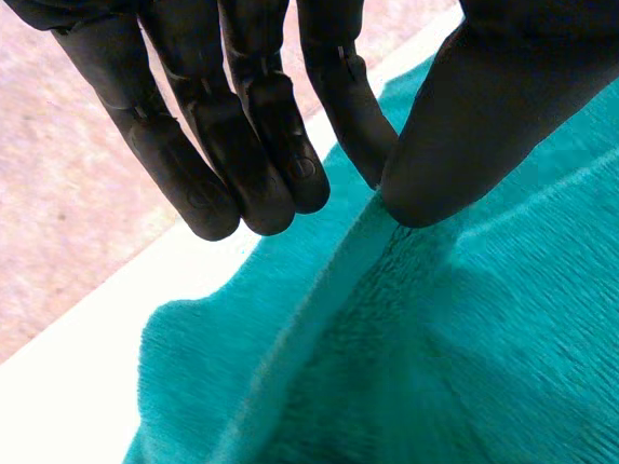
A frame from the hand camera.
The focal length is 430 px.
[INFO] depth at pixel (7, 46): 19 in
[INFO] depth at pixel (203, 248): 20 in
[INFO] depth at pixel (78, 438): 13 in
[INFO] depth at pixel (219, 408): 9 in
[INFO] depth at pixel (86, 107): 21 in
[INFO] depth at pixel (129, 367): 15 in
